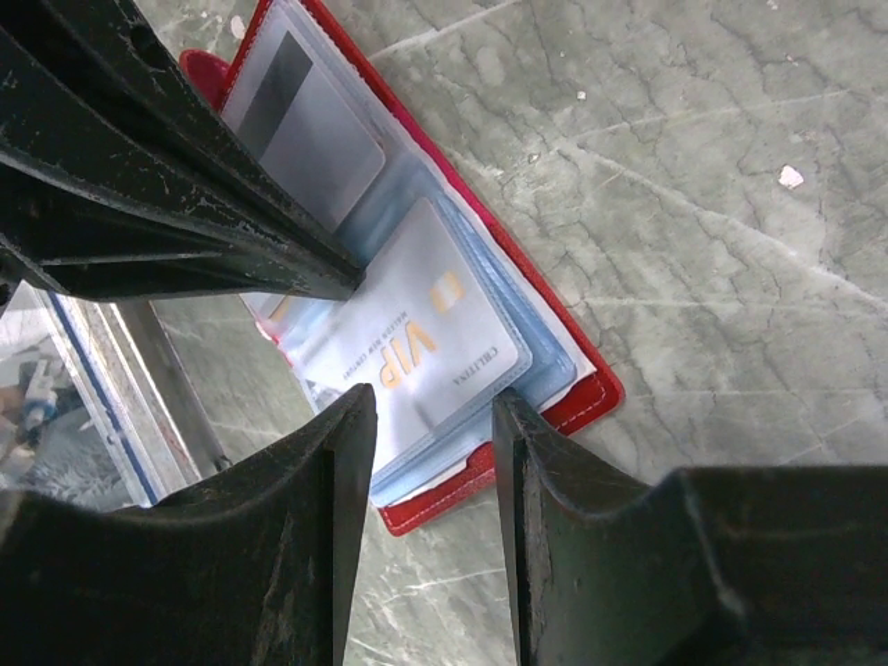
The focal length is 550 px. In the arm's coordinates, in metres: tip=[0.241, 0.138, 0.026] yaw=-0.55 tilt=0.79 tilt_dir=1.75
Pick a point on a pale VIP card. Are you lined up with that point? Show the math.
Pale VIP card: pixel (421, 333)
Spot straight below the gripper: (455, 383)
Gap right in the image ≈ -0.013 m
Gap up in the image ≈ 0.012 m
Image right, in the arm's axes = (cos(yaw), sin(yaw)) = (cos(-0.55), sin(-0.55)) = (0.853, -0.523)
Image up, in the arm's axes = (-sin(yaw), cos(yaw)) = (0.523, 0.853)
Move = gap right * image right + gap up * image up = -0.013 * (0.853, -0.523) + 0.012 * (0.523, 0.853) = (-0.005, 0.017) m
New position = tip + move = (0.241, 0.138) + (-0.005, 0.017) = (0.236, 0.155) m
Length of the move = sqrt((-0.005)^2 + 0.017^2) = 0.018 m
Lined up (within 0.02 m)? 0.018 < 0.02, so yes
